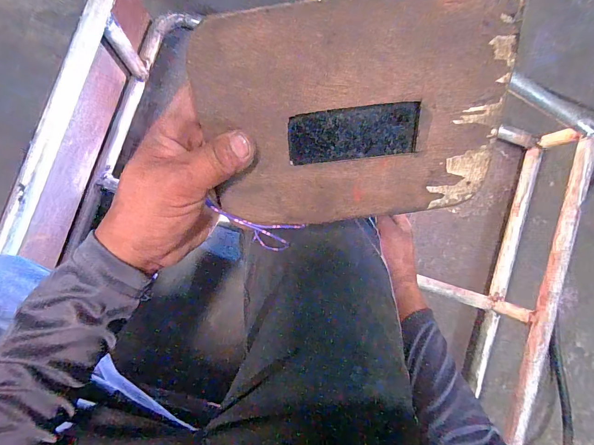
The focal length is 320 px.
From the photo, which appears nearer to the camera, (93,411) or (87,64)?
(93,411)

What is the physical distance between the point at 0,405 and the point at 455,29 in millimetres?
357

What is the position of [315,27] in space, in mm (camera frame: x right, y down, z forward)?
(11, -118, 188)

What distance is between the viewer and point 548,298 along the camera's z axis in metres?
0.53

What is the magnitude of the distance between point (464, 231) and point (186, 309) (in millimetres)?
555

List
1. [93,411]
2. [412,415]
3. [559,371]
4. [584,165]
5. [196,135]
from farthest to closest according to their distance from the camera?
[559,371], [584,165], [412,415], [93,411], [196,135]

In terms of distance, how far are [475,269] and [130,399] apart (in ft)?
2.03

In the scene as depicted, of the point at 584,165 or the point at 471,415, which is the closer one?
the point at 471,415

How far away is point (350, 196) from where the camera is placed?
0.849 feet

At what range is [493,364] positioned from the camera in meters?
0.66

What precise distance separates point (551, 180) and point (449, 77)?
24.63 inches

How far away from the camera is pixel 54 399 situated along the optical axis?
212 mm

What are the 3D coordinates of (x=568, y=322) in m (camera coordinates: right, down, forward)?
(0.536, 0.196, 0.666)

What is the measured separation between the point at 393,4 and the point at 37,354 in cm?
29.9

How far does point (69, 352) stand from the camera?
0.21 m

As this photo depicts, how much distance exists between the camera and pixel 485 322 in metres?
0.62

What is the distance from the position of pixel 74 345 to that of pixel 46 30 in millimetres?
638

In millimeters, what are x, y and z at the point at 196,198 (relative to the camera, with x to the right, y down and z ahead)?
(-66, -17, 209)

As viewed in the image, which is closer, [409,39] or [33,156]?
[409,39]

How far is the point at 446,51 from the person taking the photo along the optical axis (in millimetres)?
202

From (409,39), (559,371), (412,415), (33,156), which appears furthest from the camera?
(559,371)

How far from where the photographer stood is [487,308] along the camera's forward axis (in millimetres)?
609

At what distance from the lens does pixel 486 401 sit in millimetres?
648
